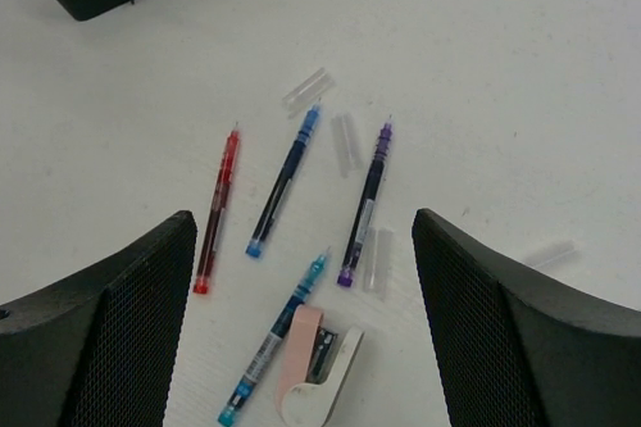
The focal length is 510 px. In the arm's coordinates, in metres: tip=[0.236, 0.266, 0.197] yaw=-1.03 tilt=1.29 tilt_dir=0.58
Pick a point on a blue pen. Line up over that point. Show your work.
Blue pen: at (303, 291)
Spot straight below the gripper: (347, 297)
Offset right in the picture ≈ -0.027 m
Offset up in the picture ≈ 0.003 m
Picture right, in the arm's axes = (cos(yaw), sin(yaw)) = (cos(-1.03), sin(-1.03)) = (0.515, -0.857)
Picture up, in the arm's axes = (-sin(yaw), cos(yaw)) = (0.857, 0.515)
Move = offset right × picture right + offset up × picture up = -0.027 × (0.515, -0.857) + 0.003 × (0.857, 0.515) = (-0.011, 0.025) m
Target = tip + move = (0.236, 0.266) + (-0.011, 0.025) = (0.225, 0.291) m
Length of the move = √((-0.011)² + 0.025²) = 0.027 m
Lined up before the move (within 0.02 m)? 0.027 ≥ 0.02, so no
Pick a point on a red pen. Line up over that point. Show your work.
Red pen: at (228, 160)
Spot straight below the gripper: (347, 297)
Offset right in the picture ≈ -0.081 m
Offset up in the picture ≈ 0.095 m
Picture right, in the arm's axes = (cos(yaw), sin(yaw)) = (cos(-1.03), sin(-1.03)) = (0.515, -0.857)
Picture up, in the arm's axes = (-sin(yaw), cos(yaw)) = (0.857, 0.515)
Move = offset right × picture right + offset up × picture up = -0.081 × (0.515, -0.857) + 0.095 × (0.857, 0.515) = (0.040, 0.118) m
Target = tip + move = (0.236, 0.266) + (0.040, 0.118) = (0.276, 0.384) m
Length of the move = √(0.040² + 0.118²) = 0.125 m
Lined up before the move (within 0.02 m)? 0.125 ≥ 0.02, so no
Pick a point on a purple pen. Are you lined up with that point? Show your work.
Purple pen: at (382, 145)
Spot straight below the gripper: (347, 297)
Offset right in the picture ≈ 0.028 m
Offset up in the picture ≈ 0.100 m
Picture right, in the arm's axes = (cos(yaw), sin(yaw)) = (cos(-1.03), sin(-1.03)) = (0.515, -0.857)
Picture up, in the arm's axes = (-sin(yaw), cos(yaw)) = (0.857, 0.515)
Move = offset right × picture right + offset up × picture up = 0.028 × (0.515, -0.857) + 0.100 × (0.857, 0.515) = (0.100, 0.028) m
Target = tip + move = (0.236, 0.266) + (0.100, 0.028) = (0.336, 0.294) m
Length of the move = √(0.100² + 0.028²) = 0.104 m
Lined up (within 0.02 m)? 0.104 ≥ 0.02, so no
